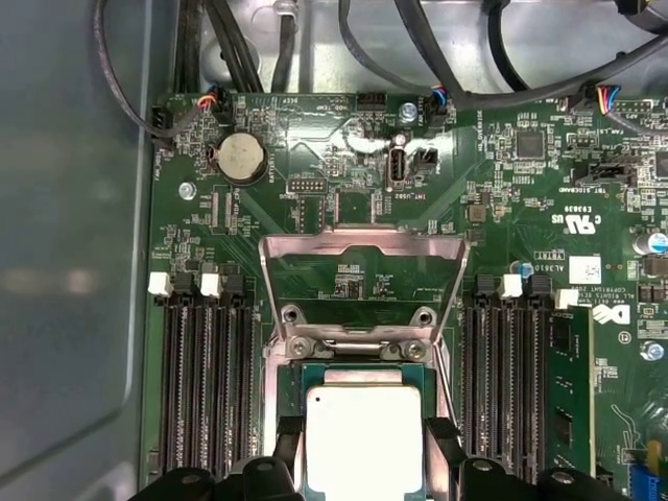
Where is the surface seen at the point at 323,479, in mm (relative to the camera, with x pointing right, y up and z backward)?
(-3, -79, -145)

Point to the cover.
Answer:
(361,246)

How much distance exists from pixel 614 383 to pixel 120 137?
0.724 ft

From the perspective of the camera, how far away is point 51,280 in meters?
0.123

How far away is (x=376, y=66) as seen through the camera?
19.2 cm

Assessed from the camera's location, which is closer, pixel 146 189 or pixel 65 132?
pixel 65 132

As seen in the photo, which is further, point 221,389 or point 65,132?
point 221,389

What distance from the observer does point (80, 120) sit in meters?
0.135

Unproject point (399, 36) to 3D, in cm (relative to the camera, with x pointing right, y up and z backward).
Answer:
(3.1, 10.4, -19.4)

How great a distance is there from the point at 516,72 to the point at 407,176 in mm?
66

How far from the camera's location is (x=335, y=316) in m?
0.173

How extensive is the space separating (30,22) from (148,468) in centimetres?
16.3

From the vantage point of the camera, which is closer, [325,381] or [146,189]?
[325,381]

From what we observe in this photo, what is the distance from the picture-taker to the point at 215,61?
0.645ft

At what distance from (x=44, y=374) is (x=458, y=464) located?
0.122 m

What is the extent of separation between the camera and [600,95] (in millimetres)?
156

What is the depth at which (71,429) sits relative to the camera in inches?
5.26

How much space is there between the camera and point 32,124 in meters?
0.115

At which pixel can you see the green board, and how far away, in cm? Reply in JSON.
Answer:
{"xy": [500, 188], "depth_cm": 17.4}
